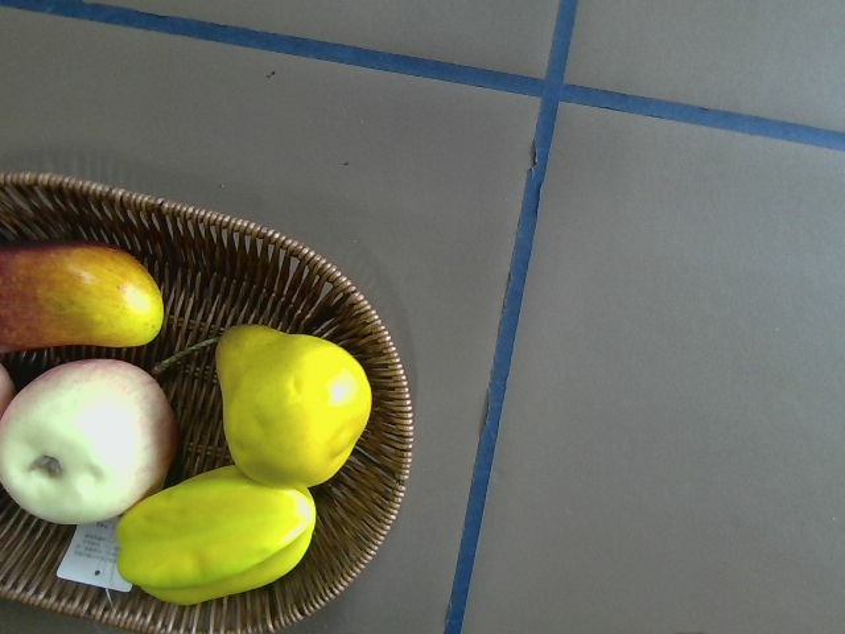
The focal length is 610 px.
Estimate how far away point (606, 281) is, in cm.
36.0
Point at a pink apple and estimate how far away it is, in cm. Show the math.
Position in the image: (89, 429)
Endpoints: (88, 359), (88, 522)
Size in the image = 522 − 359 = 163 px
Real size ≈ 8.0 cm
Depth = focal length × real size / size in the image = 610 × 8.0 / 163 = 29.9 cm
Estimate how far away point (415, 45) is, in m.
0.346
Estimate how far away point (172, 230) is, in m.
0.323
